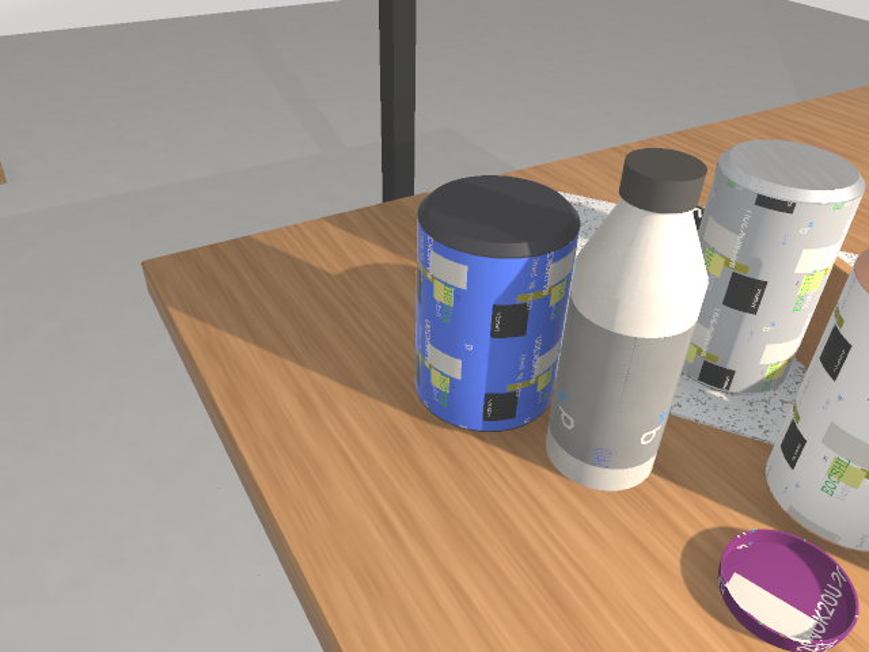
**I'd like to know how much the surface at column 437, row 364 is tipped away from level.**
90°.

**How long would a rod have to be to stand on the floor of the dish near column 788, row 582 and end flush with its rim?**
0.7 cm.

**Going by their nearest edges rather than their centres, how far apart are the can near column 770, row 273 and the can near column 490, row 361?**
7.4 cm.

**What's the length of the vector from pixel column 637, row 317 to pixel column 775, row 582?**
12.8 cm.

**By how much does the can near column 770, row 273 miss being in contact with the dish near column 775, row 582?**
9.3 cm.

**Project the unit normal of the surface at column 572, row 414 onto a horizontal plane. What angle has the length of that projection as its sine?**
90°.

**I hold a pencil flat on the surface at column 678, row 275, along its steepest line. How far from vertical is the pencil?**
24°.

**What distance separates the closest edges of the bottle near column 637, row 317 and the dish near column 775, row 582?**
4.8 cm.

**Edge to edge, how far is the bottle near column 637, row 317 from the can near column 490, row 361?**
0.6 cm.

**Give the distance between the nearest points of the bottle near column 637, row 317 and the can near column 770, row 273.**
5.1 cm.

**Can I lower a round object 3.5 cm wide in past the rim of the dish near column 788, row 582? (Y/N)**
Y.

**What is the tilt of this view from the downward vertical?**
53°.

